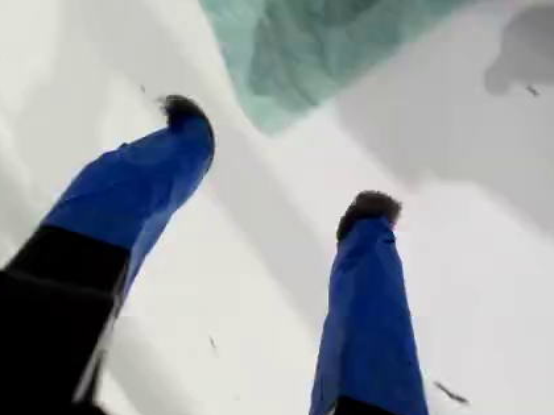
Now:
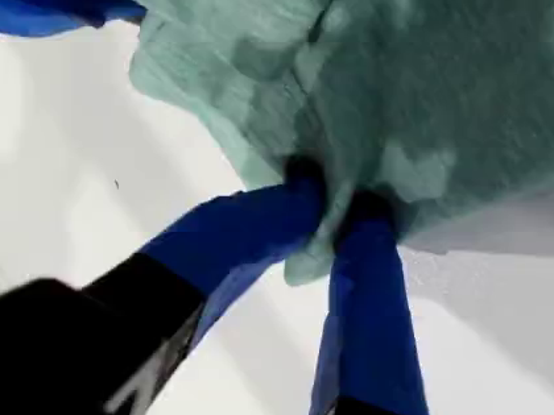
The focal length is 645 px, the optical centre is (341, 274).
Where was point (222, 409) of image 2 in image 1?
[269, 313]
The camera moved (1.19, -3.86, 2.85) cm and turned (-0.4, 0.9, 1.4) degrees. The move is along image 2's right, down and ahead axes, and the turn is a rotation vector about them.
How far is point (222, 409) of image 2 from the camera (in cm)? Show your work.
In image 1: (269, 313)
Lens distortion: small
With the camera's turn undone = (269, 313) rotated by (0.4, -0.9, -1.4) degrees = (260, 310)
Shift in y = 310 - 409 = -99 px
Pixels from centre = 310 - 274 = 36 px
Depth = (focal length * move down - pixels from centre * move ahead) / shift = (645 * (-3.86) - 36 * 2.85) / (-99) = (-2489.7 - 102.6) / (-99) = -2592.3 / (-99) = 26.2 cm
